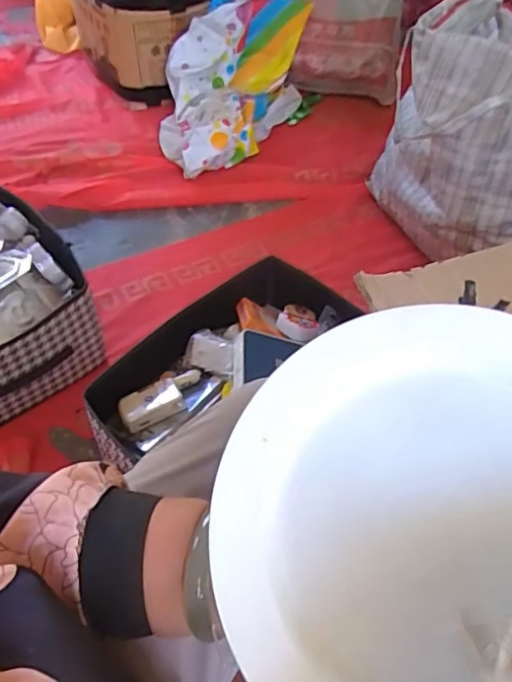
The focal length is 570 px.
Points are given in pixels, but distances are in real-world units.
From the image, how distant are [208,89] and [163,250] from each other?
2.009ft

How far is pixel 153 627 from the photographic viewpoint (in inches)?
11.99

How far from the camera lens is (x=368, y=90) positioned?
5.371 feet

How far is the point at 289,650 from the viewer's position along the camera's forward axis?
0.692ft

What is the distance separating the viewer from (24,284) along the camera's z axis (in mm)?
977

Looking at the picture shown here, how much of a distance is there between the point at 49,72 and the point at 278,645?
2.045 metres

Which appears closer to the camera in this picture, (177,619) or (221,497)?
(221,497)

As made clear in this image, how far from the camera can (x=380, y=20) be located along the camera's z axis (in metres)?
1.576

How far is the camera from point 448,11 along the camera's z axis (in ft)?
3.342

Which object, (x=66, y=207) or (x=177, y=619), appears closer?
(x=177, y=619)

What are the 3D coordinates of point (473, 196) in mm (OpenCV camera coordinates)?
(379, -252, 997)

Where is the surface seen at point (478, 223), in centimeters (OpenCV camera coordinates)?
(39.8, -21.0, 101.8)

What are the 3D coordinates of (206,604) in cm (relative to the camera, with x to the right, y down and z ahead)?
(-2.7, 14.3, 30.4)

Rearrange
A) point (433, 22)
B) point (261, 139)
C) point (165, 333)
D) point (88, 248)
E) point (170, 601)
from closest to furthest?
1. point (170, 601)
2. point (165, 333)
3. point (433, 22)
4. point (88, 248)
5. point (261, 139)

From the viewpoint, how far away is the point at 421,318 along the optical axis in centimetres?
24.2

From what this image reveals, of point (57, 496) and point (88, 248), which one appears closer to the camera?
point (57, 496)

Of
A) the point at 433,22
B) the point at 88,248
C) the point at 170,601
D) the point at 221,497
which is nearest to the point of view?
the point at 221,497

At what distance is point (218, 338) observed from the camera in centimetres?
89.1

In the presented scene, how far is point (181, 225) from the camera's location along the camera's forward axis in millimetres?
1331

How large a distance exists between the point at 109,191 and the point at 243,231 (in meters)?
0.374

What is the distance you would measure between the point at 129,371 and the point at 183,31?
1085 mm

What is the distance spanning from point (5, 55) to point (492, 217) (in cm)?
161.2

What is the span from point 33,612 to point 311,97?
1.682 metres
